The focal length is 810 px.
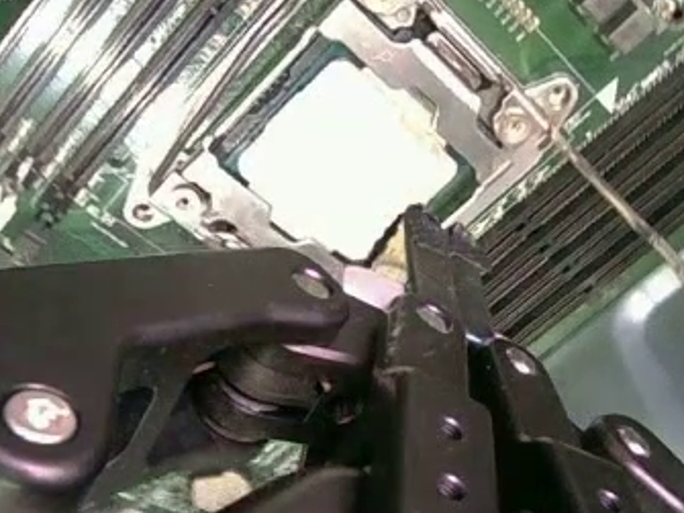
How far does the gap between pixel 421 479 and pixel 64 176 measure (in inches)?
5.96

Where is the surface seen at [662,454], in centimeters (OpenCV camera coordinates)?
(4.7, 2.9, 11.6)

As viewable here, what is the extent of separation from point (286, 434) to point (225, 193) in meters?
0.104

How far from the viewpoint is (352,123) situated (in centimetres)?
19.5

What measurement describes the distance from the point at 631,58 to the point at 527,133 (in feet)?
0.099

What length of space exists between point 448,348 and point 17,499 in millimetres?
66

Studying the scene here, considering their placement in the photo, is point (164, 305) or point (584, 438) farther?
point (584, 438)

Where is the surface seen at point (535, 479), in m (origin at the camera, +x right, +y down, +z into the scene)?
(0.024, 0.027, 0.097)

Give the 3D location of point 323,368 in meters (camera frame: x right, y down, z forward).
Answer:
(-0.003, 0.016, 0.114)

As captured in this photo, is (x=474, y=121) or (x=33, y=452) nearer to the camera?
(x=33, y=452)

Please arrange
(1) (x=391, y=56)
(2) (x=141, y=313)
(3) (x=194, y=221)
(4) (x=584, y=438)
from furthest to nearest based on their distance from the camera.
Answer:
(3) (x=194, y=221) → (1) (x=391, y=56) → (4) (x=584, y=438) → (2) (x=141, y=313)

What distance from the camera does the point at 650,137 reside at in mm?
207

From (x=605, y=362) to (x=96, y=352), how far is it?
0.179 metres

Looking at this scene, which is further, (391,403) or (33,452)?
(391,403)

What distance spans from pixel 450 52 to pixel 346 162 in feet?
0.117

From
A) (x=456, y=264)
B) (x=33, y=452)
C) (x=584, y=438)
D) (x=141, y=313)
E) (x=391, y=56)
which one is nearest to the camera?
(x=33, y=452)

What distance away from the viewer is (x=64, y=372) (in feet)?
0.247

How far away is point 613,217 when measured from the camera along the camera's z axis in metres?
0.219

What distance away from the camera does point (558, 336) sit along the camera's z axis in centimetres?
24.0

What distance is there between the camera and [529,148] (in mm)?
206

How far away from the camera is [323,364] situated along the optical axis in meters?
0.114

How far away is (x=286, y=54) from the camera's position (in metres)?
0.190

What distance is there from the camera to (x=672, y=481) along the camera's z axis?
109mm
